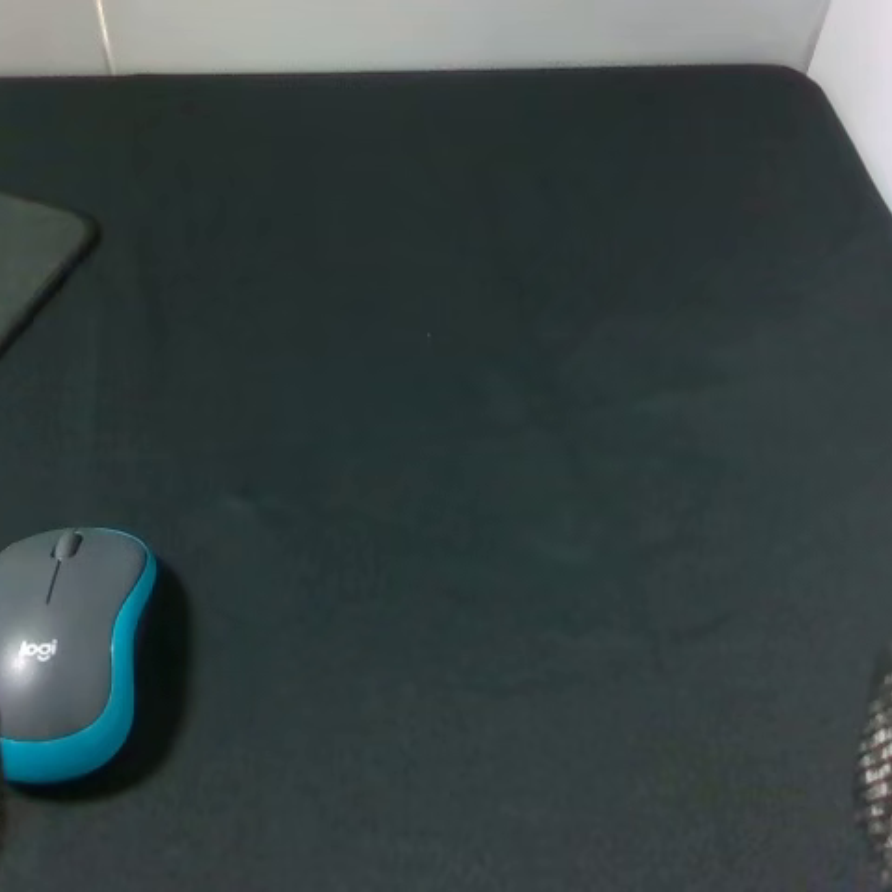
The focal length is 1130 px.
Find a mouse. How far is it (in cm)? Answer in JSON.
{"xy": [65, 593], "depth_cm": 37.8}
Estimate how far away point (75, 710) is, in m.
0.36
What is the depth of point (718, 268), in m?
0.54
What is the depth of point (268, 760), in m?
0.38
